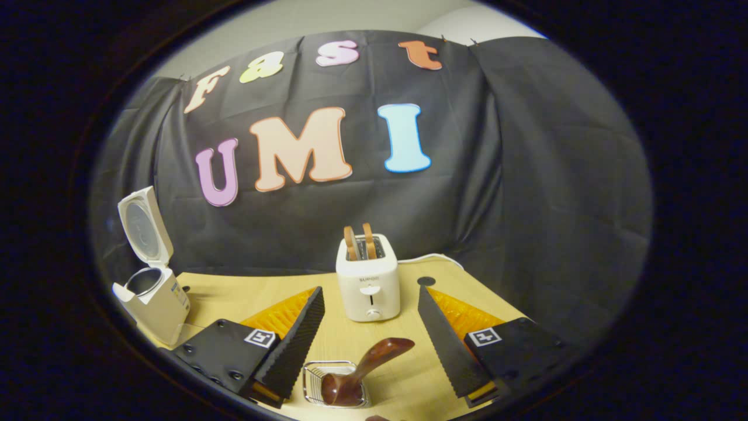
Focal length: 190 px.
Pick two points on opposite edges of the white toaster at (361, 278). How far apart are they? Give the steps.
Actual size ≈ 11.5 cm
Edges: (338, 281), (397, 275)
Apparent size = √((397 − 338)² + (281 − 275)²) = 59 px
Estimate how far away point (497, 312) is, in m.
0.321
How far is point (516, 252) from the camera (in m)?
0.654
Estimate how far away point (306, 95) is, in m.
0.590
